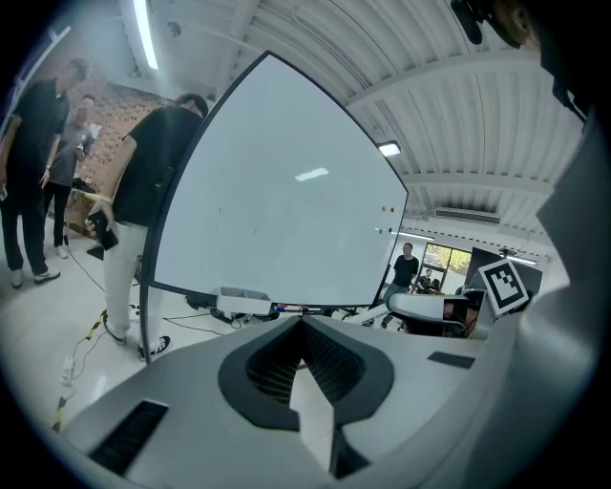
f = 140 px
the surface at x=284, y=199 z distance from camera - 45.7 centimeters.
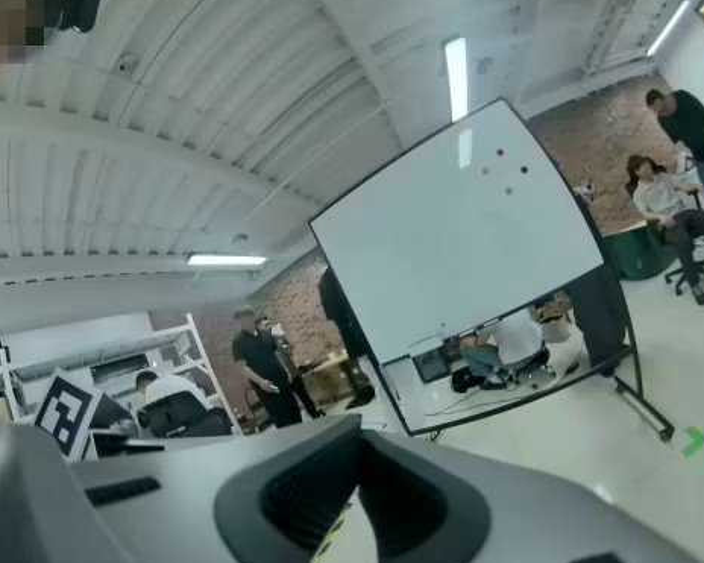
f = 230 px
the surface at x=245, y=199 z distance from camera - 262.4 centimeters.
